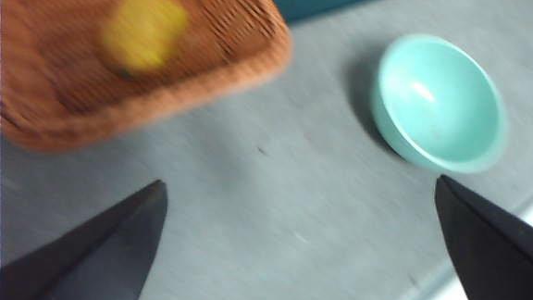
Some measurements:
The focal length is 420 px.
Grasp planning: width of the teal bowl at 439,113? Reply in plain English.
Approximately 12.3 centimeters.

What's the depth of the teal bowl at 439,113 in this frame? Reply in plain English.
About 41.3 centimeters from the camera.

